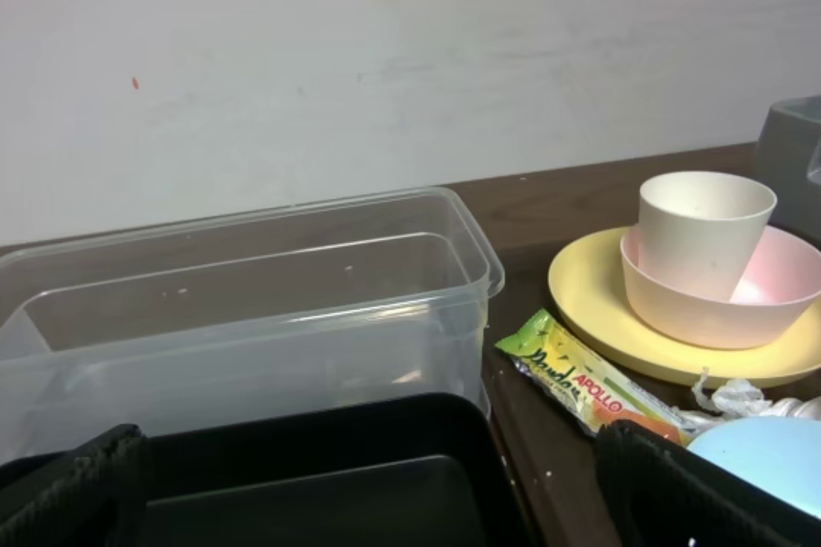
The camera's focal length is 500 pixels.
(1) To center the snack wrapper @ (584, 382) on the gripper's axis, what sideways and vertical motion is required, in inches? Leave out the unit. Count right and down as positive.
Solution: (5.2, 4.7)
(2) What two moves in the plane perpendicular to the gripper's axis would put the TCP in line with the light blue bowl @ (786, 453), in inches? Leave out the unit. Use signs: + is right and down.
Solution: (7.3, 3.8)
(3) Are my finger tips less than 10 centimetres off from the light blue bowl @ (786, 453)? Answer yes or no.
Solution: no
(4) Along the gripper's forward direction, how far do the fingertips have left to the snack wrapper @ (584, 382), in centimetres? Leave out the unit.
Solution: 17.0
